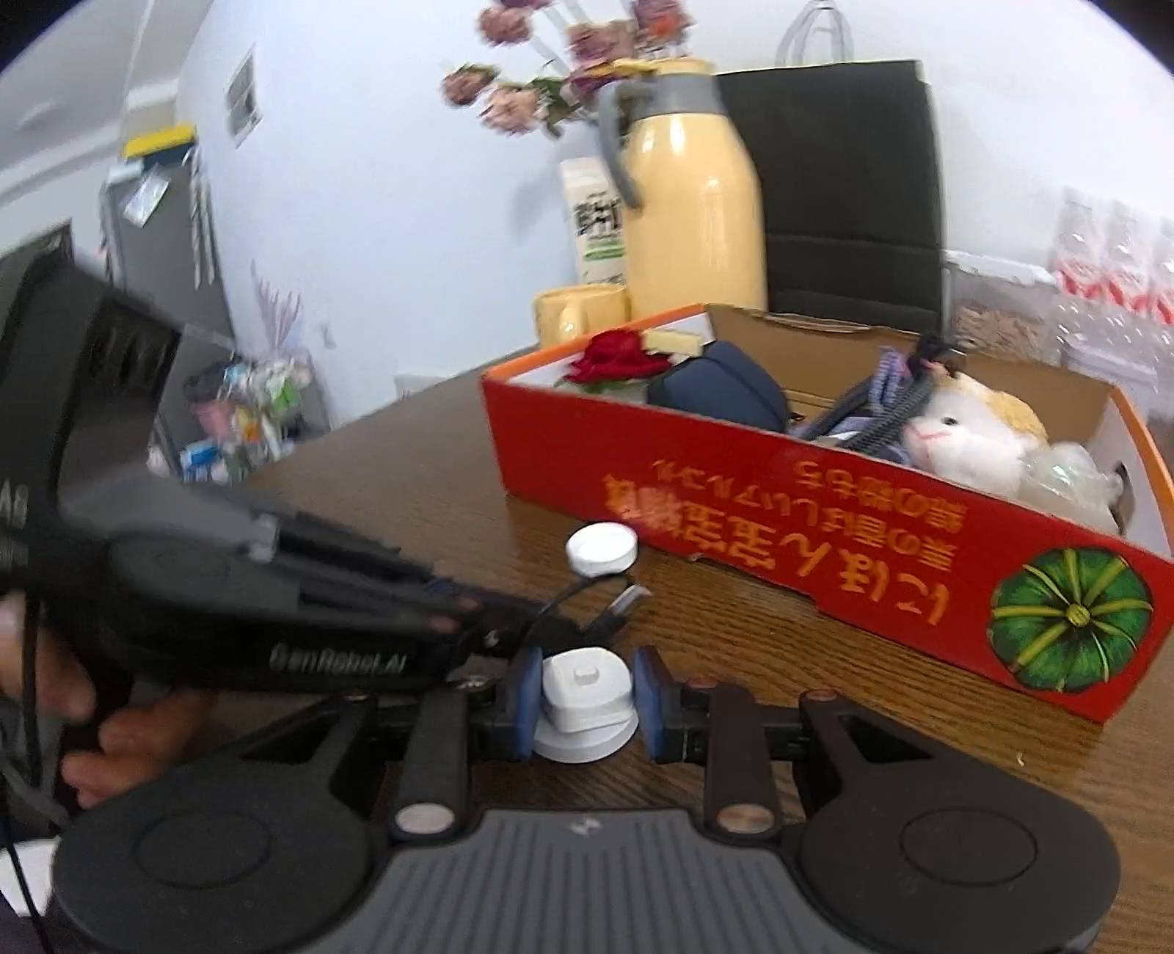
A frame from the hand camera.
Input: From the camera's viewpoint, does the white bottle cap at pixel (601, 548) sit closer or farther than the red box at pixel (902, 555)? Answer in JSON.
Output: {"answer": "farther"}
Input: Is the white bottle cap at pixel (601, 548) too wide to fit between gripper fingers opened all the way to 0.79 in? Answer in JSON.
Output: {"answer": true}
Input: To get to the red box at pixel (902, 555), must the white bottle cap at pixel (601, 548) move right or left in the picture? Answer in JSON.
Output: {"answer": "right"}
